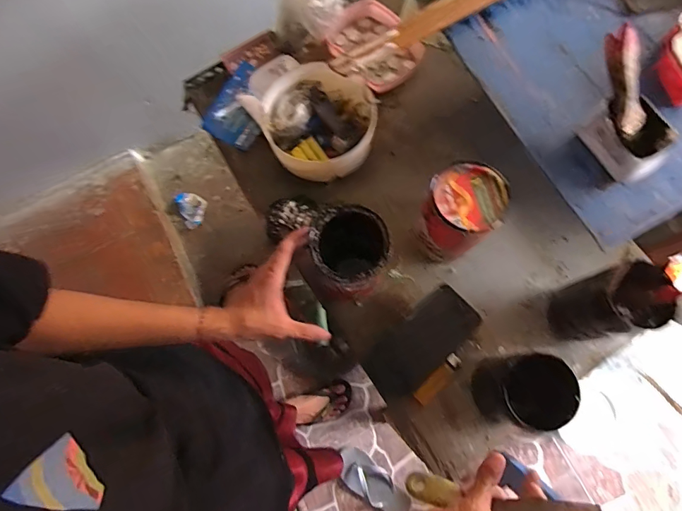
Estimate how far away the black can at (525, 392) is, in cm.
52.4
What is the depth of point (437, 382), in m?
0.593
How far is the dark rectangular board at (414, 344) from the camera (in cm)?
60.5
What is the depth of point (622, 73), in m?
0.457
